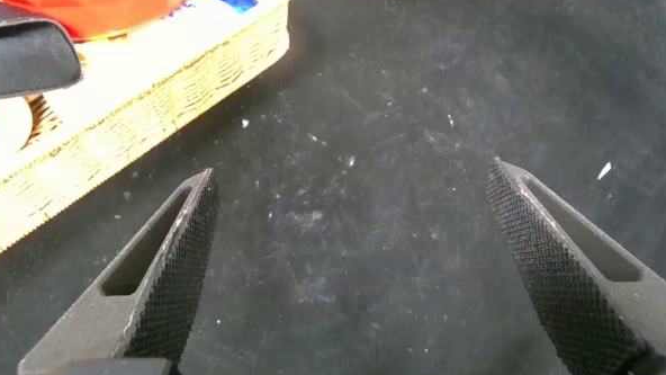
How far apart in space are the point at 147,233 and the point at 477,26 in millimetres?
377

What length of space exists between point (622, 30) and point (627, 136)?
13.3cm

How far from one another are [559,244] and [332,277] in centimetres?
19.1

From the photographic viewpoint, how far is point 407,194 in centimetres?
29.1

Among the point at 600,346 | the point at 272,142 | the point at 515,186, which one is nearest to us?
the point at 600,346

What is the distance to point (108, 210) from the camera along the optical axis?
0.25 meters

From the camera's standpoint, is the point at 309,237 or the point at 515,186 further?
the point at 309,237

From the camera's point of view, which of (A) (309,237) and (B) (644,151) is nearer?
(A) (309,237)

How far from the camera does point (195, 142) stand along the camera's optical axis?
0.916 ft

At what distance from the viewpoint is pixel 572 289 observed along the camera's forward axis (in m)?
0.08

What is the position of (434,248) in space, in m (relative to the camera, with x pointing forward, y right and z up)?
(0.279, 0.078, -0.046)

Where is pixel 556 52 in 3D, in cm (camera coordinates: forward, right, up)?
(36.9, 22.4, 13.6)

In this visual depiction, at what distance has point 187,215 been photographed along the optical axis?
9.4 centimetres

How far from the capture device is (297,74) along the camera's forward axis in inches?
12.34

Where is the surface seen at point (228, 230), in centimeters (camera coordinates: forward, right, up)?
(26.1, -7.5, -3.1)

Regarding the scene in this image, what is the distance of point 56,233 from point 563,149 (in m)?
0.41

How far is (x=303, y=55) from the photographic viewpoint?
1.052ft

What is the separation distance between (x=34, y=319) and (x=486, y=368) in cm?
30.2

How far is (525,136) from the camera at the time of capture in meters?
0.33

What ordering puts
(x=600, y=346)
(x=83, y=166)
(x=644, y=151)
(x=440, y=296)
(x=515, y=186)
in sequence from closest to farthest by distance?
(x=600, y=346) → (x=515, y=186) → (x=83, y=166) → (x=440, y=296) → (x=644, y=151)

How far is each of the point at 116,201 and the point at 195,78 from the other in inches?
4.11

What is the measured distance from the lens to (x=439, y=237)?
0.28m

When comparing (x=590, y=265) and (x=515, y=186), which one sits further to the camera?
(x=515, y=186)
